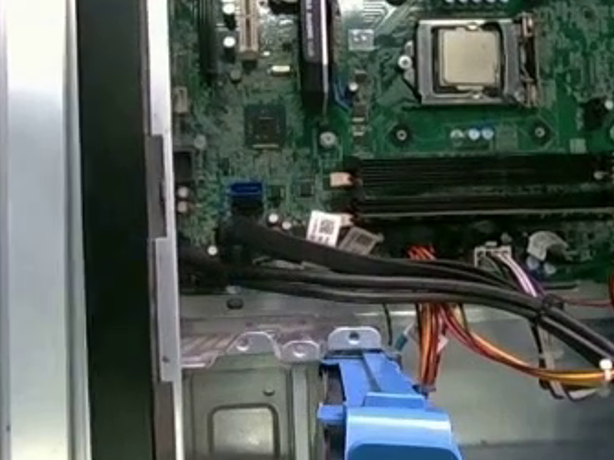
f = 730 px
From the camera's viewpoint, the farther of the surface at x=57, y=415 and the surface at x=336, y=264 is the surface at x=57, y=415.
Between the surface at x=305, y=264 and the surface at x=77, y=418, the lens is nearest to the surface at x=305, y=264.
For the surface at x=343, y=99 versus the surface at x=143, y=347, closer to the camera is the surface at x=143, y=347.
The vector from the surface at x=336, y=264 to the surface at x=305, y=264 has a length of 0.014 m.
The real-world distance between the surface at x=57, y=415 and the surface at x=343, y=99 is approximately 0.224 m.
